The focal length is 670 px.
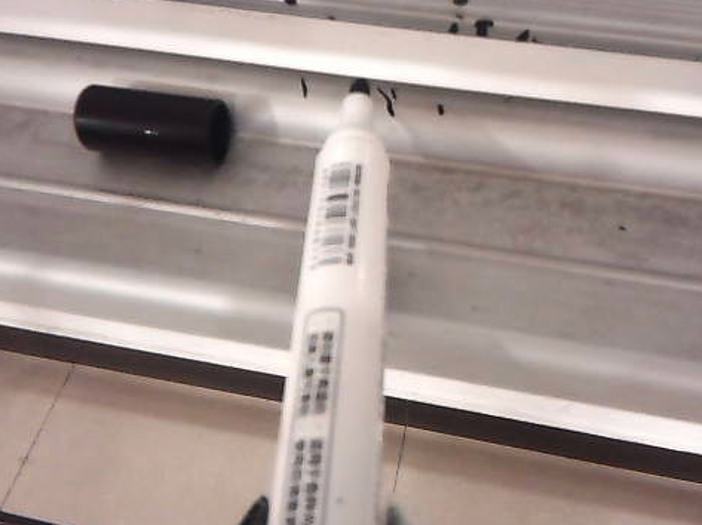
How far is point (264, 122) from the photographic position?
15.9cm

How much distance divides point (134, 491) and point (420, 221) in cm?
108.5

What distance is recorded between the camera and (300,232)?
0.473 ft

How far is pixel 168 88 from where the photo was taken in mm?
166

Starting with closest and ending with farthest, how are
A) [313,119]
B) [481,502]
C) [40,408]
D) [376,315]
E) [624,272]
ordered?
[376,315], [624,272], [313,119], [481,502], [40,408]

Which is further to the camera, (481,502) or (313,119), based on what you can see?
(481,502)

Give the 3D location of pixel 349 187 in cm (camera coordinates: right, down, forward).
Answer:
(0.0, -1.3, 12.1)

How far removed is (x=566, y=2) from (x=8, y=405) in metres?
1.30

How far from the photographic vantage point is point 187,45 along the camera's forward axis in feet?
0.55

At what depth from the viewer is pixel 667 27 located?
133mm

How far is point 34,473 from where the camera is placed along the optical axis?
114.6 centimetres

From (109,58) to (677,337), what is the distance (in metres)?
0.14

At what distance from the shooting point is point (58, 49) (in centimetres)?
17.5

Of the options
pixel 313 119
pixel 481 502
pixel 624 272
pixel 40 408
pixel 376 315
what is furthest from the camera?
pixel 40 408

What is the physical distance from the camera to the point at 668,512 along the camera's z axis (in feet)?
3.26

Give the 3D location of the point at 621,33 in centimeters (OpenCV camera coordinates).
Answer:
(5.5, -4.7, 13.6)

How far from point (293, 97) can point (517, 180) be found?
0.06 m

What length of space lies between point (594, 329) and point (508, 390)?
2.0cm

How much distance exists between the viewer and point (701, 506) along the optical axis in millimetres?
993

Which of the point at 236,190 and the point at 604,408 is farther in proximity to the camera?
the point at 236,190

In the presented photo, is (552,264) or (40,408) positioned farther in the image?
(40,408)

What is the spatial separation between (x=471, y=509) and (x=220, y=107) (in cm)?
99.3

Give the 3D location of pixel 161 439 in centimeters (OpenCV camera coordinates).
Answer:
(-31.3, 29.3, 113.4)
